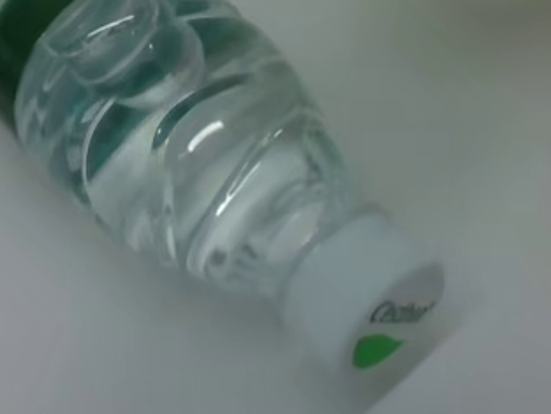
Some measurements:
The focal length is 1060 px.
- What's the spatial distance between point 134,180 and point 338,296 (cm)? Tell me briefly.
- That's roughly 5.1 centimetres.
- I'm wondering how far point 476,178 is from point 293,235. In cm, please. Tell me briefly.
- Best guess: 6.2 centimetres.
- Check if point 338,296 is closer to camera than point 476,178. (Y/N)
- Y
